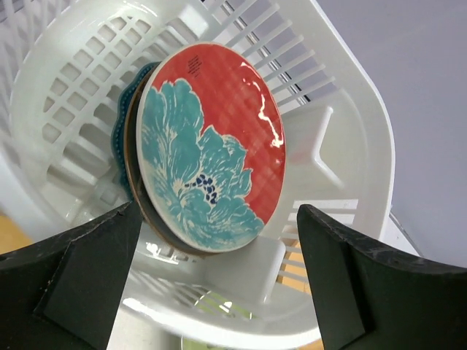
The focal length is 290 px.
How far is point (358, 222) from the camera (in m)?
0.340
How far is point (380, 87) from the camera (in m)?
0.483
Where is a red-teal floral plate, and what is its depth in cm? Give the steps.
Location: (211, 142)
Edge pixels: (210, 43), (210, 251)
Span in pixels = 251 - 43 = 208 px
Actual span ≈ 20.5 cm
Depth = focal length * actual span / span in pixels = 290 * 20.5 / 208 = 28.6 cm
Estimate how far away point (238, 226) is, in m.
0.313
